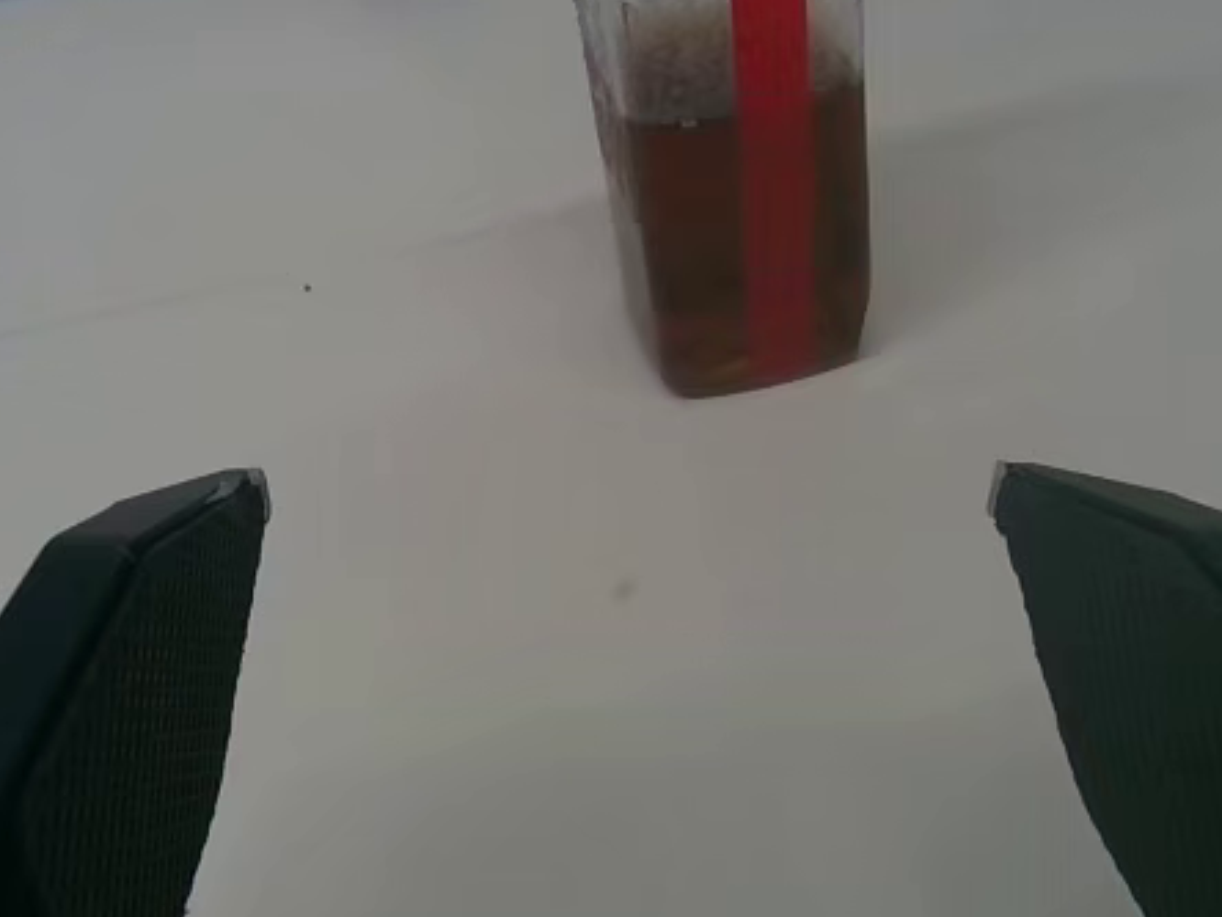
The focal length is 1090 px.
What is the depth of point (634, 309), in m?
0.223
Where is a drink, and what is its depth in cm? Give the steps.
Pixel: (730, 246)
Opposite edges: (586, 70), (866, 52)
Size in the image = √((866 − 586)² + (70 − 52)²) = 281 px
True size ≈ 4.8 cm
Distance = focal length × true size / size in the image = 1090 × 4.8 / 281 = 18.6 cm
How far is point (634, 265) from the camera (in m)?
0.213
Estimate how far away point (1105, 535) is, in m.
0.083
